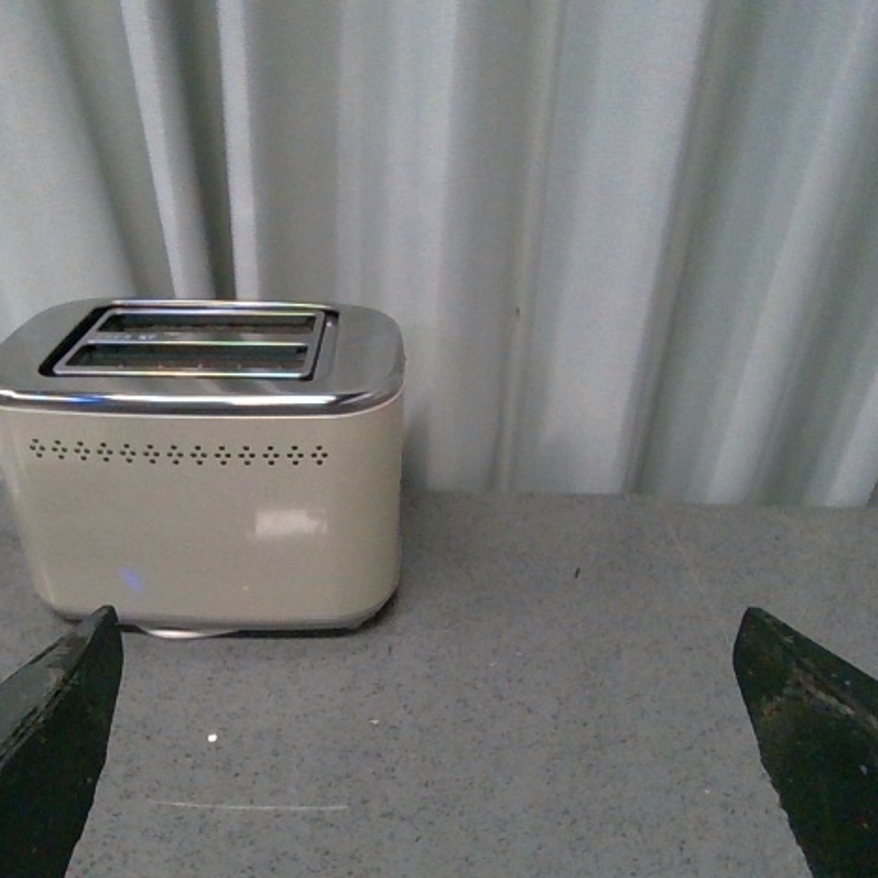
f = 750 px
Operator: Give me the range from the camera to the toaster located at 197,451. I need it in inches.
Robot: 16.4 inches
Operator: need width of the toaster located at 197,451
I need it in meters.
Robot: 0.237 meters
